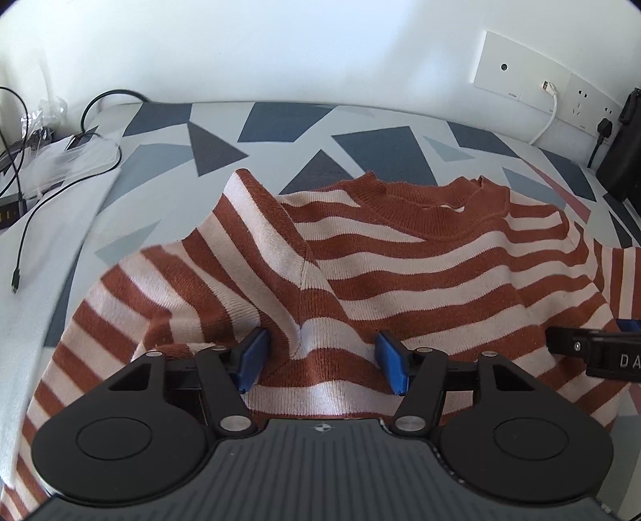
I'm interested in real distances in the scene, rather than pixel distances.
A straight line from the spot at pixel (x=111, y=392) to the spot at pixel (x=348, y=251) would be 6.2 inches long.
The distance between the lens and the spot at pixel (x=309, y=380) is 5.2 inches.
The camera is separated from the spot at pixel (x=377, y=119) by 13.4 inches.
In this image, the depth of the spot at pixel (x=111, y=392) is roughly 2.4 inches.
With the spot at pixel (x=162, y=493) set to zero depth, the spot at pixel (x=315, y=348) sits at 3.8 inches.
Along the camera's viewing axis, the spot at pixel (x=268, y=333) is 5.4 inches out.
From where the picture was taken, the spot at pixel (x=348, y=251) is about 7.6 inches away.
